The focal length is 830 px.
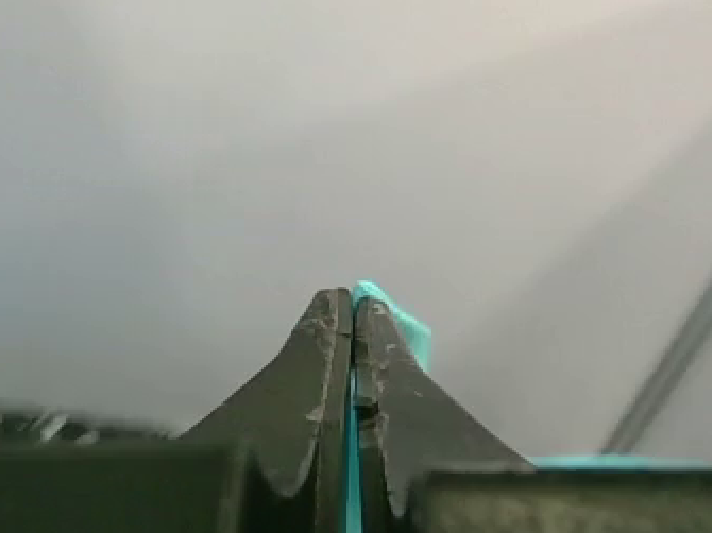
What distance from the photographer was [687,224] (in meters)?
1.075

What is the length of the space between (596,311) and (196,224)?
22.03 inches

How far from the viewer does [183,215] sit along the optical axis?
88.5 centimetres

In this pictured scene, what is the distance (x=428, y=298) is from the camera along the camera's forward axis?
103.7cm

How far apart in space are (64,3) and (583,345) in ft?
2.621

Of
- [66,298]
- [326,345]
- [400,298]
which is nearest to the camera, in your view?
[326,345]

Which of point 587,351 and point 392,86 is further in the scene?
point 587,351

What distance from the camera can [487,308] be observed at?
1.075 m

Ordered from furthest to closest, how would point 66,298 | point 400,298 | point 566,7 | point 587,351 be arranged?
point 587,351 → point 400,298 → point 66,298 → point 566,7

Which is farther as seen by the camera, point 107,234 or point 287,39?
point 107,234

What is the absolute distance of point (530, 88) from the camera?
35.34 inches

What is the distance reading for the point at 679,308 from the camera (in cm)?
116.6

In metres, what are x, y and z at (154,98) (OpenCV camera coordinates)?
(-0.197, -0.164, 0.801)

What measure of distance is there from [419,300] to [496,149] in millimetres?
218

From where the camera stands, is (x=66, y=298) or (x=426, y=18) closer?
(x=426, y=18)

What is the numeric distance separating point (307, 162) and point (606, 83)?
1.149 ft

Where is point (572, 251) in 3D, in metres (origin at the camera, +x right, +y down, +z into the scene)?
(0.276, -0.020, 1.054)

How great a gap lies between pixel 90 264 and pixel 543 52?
21.16 inches

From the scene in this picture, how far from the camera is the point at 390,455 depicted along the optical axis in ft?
0.259

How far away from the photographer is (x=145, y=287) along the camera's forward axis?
0.927m

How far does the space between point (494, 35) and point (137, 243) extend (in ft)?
1.438

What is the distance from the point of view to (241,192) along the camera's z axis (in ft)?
2.905

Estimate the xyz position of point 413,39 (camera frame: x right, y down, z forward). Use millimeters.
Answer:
(58, -232, 830)
